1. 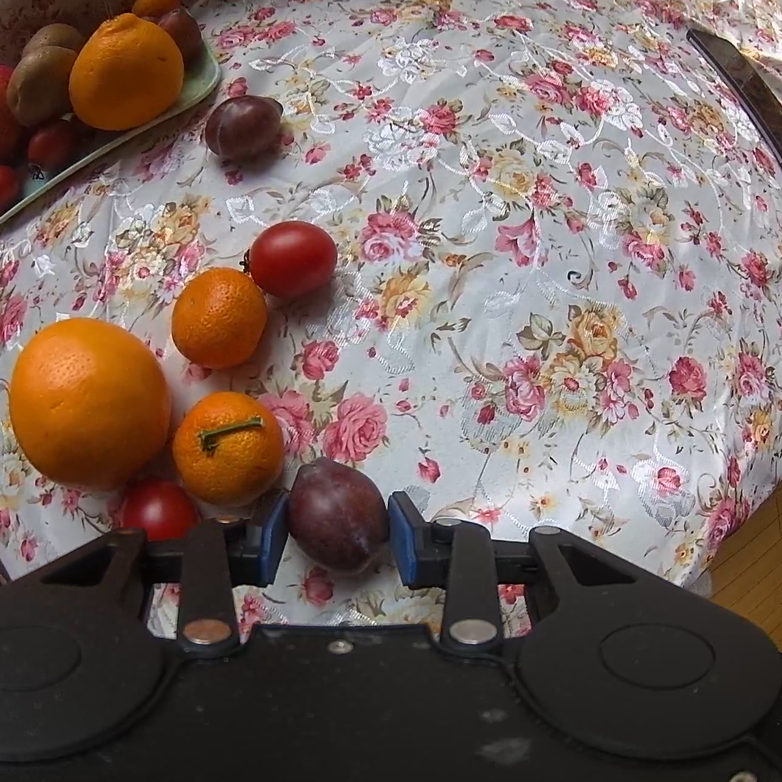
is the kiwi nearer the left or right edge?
left

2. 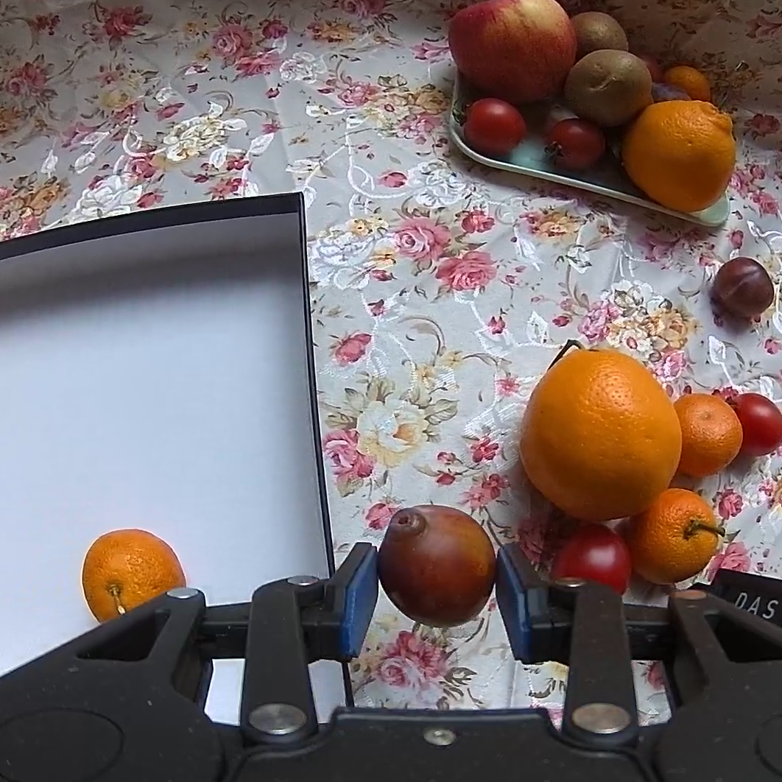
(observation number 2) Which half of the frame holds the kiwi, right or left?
right

